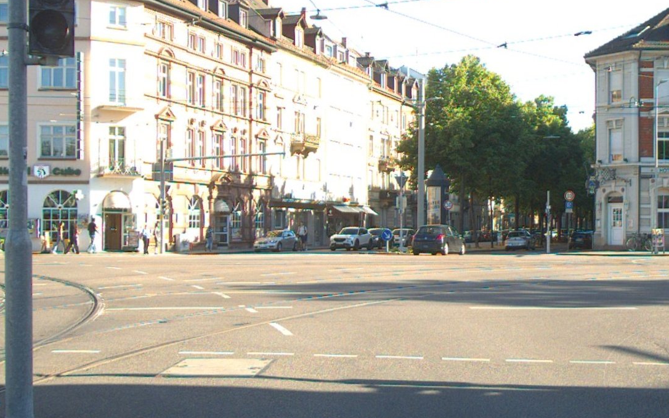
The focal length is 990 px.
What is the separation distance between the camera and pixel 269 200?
7683cm

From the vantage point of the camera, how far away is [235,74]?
72067 millimetres

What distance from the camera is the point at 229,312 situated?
51.0ft

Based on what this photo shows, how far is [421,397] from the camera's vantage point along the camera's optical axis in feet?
27.3

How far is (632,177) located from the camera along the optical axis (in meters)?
56.5

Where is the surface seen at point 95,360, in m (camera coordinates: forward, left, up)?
(10.35, 2.41, -1.46)

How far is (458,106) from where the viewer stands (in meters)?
69.8

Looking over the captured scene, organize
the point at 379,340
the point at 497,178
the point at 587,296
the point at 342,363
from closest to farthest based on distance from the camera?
the point at 342,363
the point at 379,340
the point at 587,296
the point at 497,178

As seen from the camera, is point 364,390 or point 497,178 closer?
point 364,390

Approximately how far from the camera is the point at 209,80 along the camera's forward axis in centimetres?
6840

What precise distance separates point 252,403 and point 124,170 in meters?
53.0

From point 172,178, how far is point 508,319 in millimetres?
46397

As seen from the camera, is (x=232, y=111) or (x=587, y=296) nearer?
(x=587, y=296)

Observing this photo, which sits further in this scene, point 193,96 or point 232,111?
point 232,111

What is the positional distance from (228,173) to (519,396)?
6261 centimetres

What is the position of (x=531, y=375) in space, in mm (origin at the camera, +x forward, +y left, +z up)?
(9525, -1909, -1550)

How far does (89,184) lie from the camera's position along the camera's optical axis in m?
58.8

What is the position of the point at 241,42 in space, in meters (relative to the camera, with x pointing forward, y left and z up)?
(72.89, 6.63, 11.46)

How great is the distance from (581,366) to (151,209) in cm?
5271

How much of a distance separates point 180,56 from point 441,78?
18.0 metres

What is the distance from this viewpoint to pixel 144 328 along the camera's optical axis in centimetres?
1348

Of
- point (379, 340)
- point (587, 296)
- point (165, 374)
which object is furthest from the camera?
point (587, 296)

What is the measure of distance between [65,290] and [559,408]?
14.9 m
